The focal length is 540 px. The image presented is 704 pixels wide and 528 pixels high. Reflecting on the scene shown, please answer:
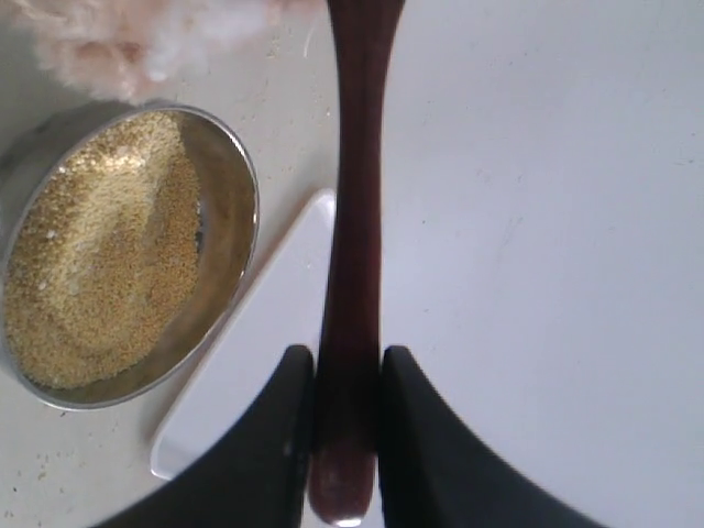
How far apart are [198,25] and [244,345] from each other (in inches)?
9.86

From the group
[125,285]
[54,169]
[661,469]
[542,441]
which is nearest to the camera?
[54,169]

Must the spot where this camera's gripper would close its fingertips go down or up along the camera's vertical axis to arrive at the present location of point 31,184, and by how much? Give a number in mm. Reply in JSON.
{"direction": "up", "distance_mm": 51}

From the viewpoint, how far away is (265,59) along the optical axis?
35.1 cm

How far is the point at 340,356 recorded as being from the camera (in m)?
0.106

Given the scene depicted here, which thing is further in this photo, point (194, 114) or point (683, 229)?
point (683, 229)

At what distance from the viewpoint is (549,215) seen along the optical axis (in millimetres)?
454

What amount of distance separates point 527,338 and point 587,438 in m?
0.107

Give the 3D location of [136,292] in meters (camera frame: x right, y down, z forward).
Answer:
(-0.104, 0.025, 0.265)

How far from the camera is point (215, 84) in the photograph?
32.1cm

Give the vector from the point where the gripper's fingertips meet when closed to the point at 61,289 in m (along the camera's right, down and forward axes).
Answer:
(-0.116, -0.012, 0.100)

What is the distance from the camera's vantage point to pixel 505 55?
0.427 meters

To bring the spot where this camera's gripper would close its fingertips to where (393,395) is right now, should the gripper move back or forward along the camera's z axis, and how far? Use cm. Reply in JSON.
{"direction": "back", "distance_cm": 2.6}

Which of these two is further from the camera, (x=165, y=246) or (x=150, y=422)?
(x=150, y=422)

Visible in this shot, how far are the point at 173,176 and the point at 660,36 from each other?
32.3 cm

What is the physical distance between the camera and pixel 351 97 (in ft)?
0.353

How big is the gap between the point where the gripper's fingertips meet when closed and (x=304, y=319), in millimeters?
407

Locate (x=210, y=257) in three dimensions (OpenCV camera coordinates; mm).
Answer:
(-75, 10, 293)

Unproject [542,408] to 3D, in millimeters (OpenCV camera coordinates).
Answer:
(186, 163, 528)

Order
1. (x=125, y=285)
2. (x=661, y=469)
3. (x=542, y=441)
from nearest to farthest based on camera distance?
1. (x=125, y=285)
2. (x=661, y=469)
3. (x=542, y=441)

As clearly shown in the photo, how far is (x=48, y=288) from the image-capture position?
21.5cm

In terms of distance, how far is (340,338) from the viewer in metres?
0.106

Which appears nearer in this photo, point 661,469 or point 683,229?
point 683,229

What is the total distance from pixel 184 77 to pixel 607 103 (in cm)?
29.5

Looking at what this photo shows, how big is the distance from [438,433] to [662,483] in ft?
1.669

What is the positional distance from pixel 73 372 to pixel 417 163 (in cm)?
35.6

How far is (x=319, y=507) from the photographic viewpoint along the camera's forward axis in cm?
10.5
